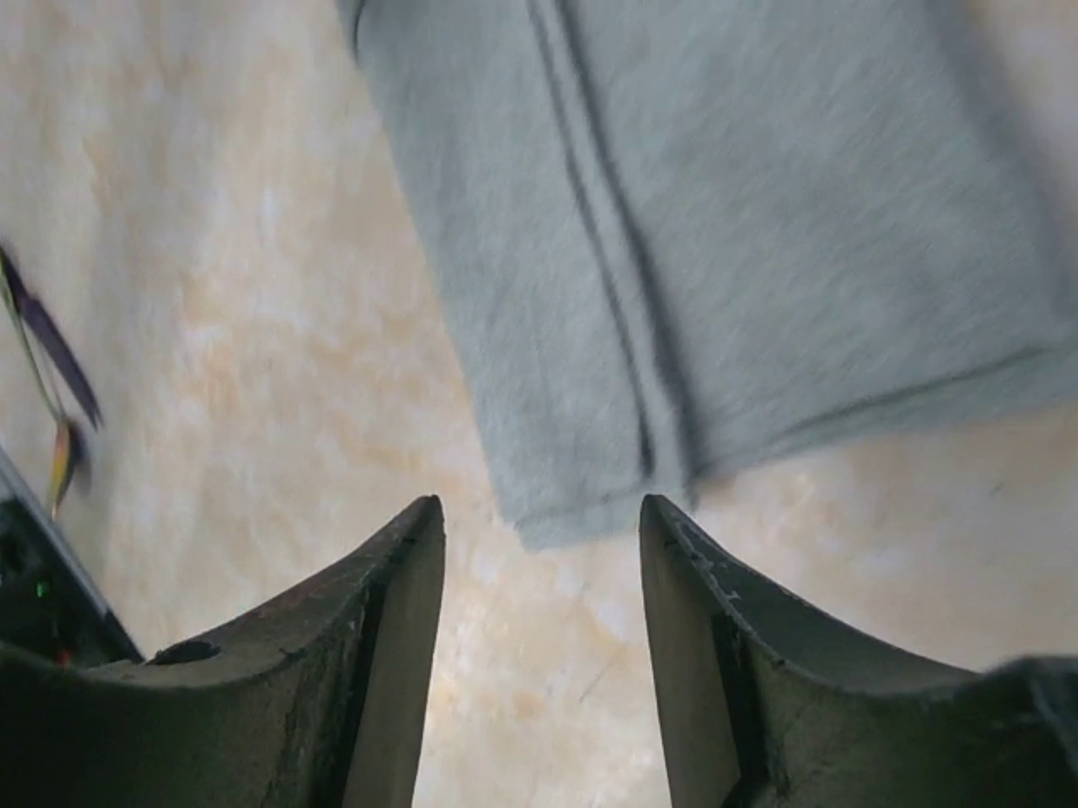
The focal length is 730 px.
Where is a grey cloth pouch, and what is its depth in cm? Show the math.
Location: (747, 253)
Edges: (437, 277), (1004, 110)
Size in the image = √((1004 − 437)² + (277 − 110)²) = 591 px
Real size ≈ 18.1 cm
Depth = focal length × real size / size in the image = 730 × 18.1 / 591 = 22.4 cm
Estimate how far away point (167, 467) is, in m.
0.410
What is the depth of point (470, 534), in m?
0.280
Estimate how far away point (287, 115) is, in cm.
31.2
